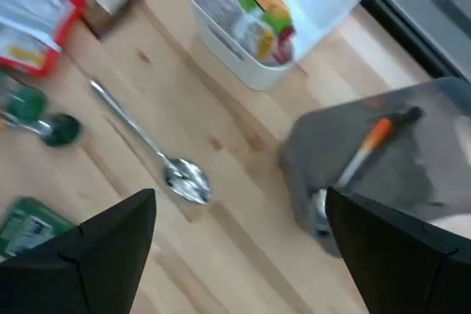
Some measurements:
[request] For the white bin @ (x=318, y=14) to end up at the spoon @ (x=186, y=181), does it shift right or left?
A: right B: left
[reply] B
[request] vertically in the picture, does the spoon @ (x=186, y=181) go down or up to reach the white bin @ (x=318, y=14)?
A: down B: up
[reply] B
